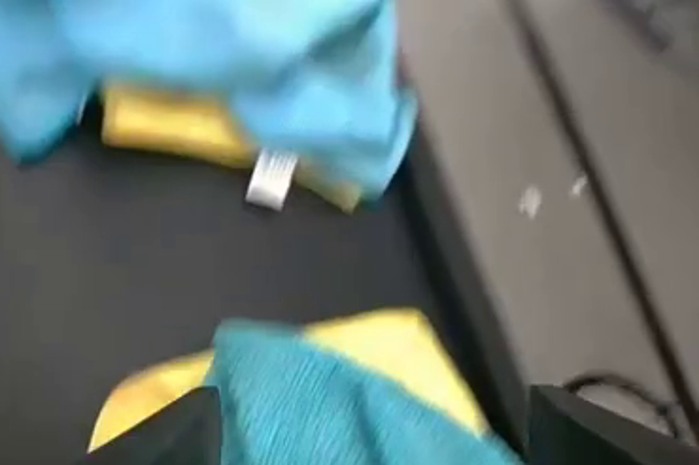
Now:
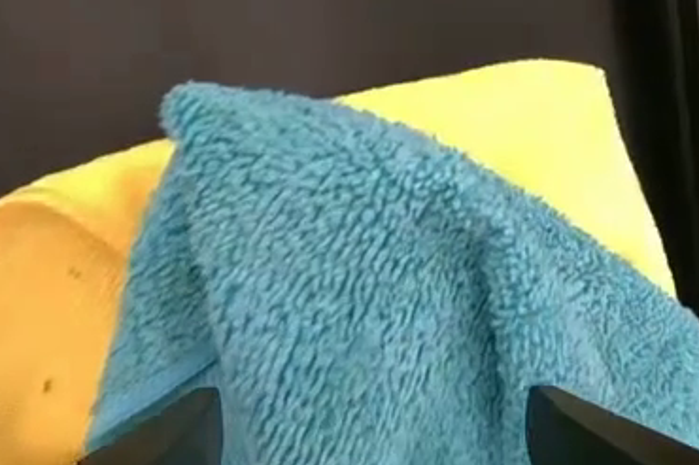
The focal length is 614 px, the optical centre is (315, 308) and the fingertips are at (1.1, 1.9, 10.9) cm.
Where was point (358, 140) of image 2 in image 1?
[300, 343]
